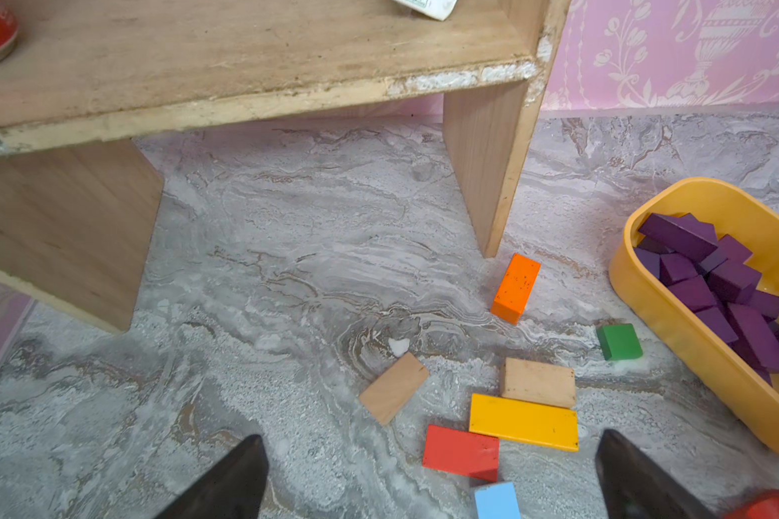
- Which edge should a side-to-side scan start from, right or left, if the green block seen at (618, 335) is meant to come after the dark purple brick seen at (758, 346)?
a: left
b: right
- b
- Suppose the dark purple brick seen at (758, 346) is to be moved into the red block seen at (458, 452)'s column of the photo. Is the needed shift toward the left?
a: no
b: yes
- b
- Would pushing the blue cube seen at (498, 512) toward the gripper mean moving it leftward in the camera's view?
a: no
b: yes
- b
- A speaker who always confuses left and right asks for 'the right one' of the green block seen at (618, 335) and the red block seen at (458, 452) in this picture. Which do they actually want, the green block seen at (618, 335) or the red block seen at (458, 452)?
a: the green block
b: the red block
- b
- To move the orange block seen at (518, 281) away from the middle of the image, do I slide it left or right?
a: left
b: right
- b
